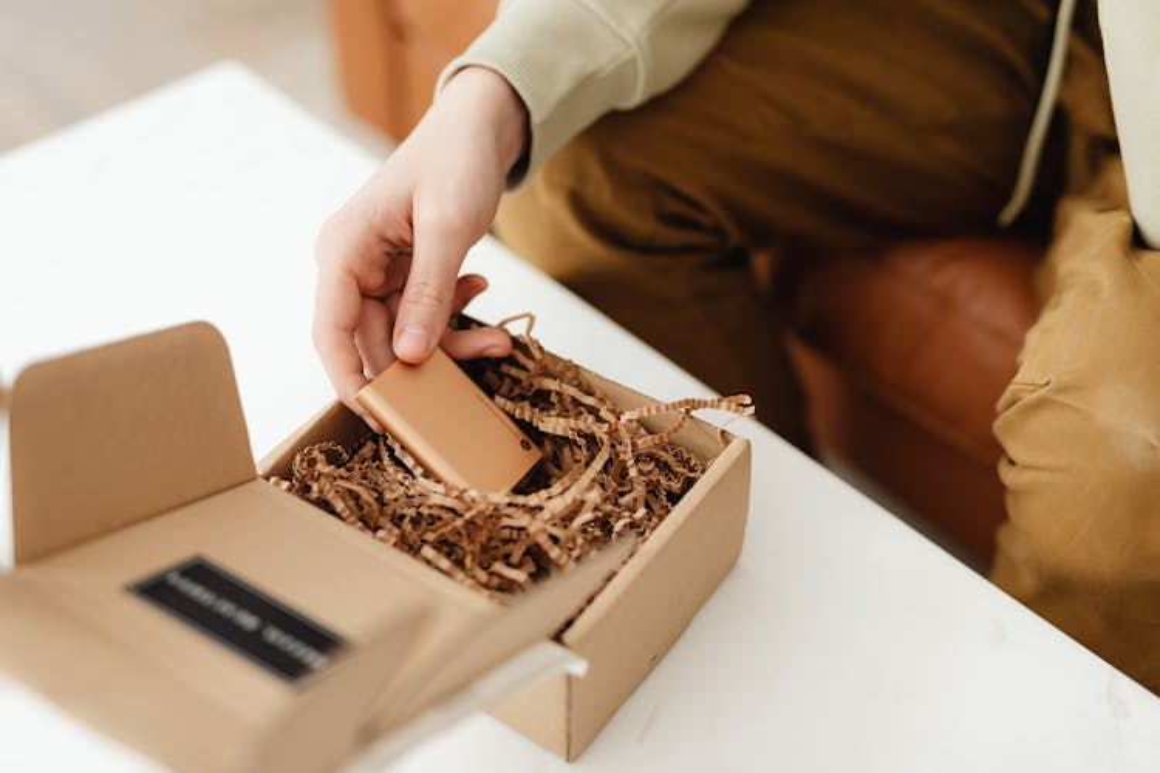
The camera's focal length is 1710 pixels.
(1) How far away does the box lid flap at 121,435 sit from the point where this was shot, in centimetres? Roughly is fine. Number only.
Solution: 71
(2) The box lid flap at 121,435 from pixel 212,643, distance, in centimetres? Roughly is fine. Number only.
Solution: 11
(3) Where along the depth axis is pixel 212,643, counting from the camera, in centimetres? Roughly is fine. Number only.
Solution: 66
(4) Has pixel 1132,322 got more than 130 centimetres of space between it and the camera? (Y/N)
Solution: N.
